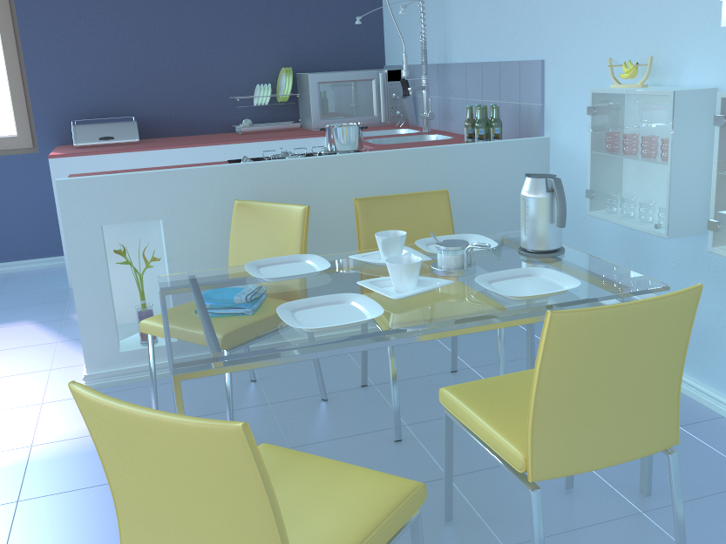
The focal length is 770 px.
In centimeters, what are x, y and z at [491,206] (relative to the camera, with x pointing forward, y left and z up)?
(328, -55, 28)

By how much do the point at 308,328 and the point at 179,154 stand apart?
9.95 feet

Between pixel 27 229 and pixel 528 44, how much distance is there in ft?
10.7

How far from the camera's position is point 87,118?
4.79 m

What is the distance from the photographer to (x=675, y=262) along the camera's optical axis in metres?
2.59

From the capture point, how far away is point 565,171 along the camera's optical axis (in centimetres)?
319

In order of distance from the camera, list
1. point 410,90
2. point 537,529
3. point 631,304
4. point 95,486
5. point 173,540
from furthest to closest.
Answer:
point 410,90
point 95,486
point 537,529
point 631,304
point 173,540

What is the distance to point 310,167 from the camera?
3.01 m

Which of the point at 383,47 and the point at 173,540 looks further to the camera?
the point at 383,47

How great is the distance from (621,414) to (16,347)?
2836 mm

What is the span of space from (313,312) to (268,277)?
36 centimetres

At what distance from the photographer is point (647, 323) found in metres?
1.44

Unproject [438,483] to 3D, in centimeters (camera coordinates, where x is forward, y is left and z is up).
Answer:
(216, -21, -59)

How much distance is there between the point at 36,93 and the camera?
15.3ft

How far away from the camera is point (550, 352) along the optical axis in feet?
4.65

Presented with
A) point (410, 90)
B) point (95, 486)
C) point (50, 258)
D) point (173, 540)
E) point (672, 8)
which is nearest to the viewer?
point (173, 540)

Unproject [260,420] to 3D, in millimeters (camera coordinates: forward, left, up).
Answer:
(2616, 346, -502)

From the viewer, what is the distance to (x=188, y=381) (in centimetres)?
298

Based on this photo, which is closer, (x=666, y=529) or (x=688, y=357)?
(x=666, y=529)

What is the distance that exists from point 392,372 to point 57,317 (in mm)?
2220

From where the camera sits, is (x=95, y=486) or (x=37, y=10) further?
(x=37, y=10)

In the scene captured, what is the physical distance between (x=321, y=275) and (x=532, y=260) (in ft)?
1.93

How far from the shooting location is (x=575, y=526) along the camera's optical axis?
1.92 meters
